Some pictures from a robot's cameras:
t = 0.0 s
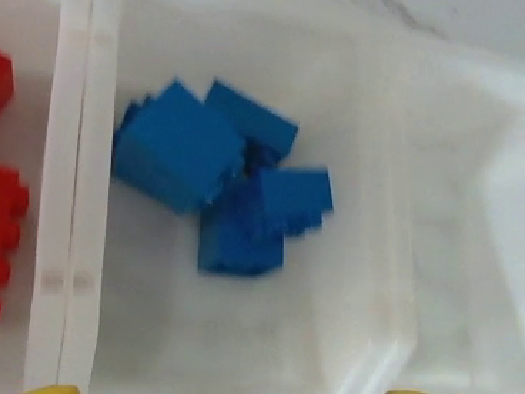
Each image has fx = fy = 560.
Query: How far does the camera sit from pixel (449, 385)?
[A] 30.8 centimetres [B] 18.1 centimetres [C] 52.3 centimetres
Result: [A] 30.8 centimetres
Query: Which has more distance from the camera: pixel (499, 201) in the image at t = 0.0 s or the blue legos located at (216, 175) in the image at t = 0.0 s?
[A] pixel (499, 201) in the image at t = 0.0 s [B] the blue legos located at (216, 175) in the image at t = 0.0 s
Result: [A] pixel (499, 201) in the image at t = 0.0 s
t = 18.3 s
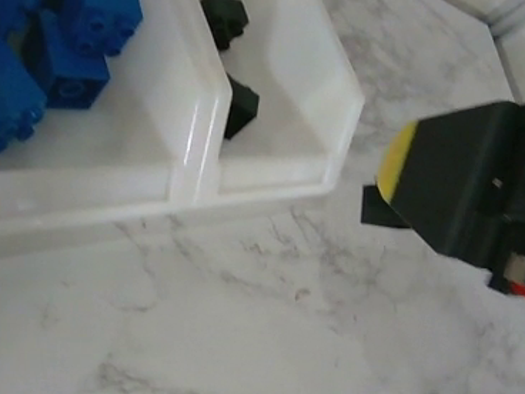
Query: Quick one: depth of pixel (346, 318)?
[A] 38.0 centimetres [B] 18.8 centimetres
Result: [A] 38.0 centimetres
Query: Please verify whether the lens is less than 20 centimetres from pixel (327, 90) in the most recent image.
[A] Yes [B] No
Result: [B] No
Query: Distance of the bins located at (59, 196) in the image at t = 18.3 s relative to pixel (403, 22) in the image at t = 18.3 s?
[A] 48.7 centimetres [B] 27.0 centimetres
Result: [A] 48.7 centimetres
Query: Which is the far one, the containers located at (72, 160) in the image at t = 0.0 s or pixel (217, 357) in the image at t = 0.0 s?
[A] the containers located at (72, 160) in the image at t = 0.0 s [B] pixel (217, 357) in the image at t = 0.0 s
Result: [B] pixel (217, 357) in the image at t = 0.0 s
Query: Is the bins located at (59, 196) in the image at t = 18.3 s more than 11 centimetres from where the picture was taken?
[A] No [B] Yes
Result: [B] Yes
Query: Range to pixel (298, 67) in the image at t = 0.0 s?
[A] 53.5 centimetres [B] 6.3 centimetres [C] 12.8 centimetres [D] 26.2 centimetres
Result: [D] 26.2 centimetres
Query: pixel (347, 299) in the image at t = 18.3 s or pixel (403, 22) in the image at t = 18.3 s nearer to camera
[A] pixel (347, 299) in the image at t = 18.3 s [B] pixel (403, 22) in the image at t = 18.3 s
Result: [A] pixel (347, 299) in the image at t = 18.3 s
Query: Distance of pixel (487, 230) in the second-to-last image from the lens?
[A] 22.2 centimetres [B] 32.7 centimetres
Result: [B] 32.7 centimetres
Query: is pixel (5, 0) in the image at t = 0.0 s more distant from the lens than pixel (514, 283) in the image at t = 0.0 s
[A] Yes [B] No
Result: [B] No
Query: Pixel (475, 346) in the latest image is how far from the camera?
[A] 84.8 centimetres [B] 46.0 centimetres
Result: [B] 46.0 centimetres
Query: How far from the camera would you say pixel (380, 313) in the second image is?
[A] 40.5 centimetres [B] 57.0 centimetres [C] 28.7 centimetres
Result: [A] 40.5 centimetres
